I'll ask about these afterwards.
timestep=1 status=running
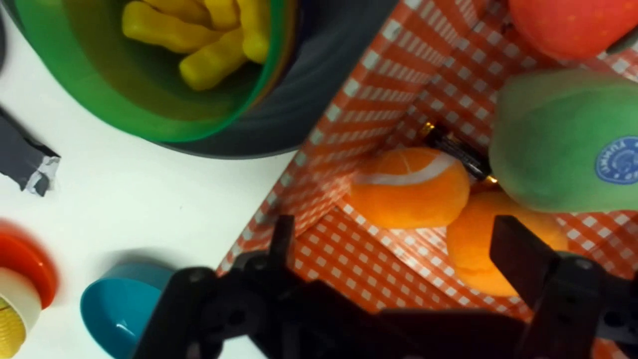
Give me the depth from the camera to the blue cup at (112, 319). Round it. 34 centimetres
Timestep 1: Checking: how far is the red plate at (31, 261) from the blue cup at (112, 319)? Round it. 9 centimetres
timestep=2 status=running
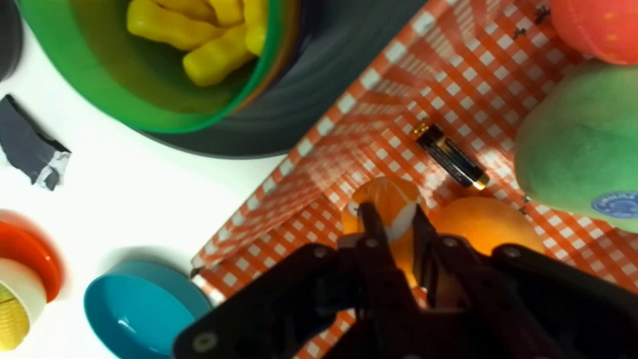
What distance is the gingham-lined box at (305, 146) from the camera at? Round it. 12 centimetres
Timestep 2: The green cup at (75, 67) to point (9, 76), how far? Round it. 21 centimetres
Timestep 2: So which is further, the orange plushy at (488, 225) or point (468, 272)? The orange plushy at (488, 225)
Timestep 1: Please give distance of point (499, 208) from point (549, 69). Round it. 7 centimetres
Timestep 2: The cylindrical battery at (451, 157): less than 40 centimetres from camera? Yep
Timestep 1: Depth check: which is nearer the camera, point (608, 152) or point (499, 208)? Point (608, 152)
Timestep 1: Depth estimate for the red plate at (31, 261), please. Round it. 33 centimetres
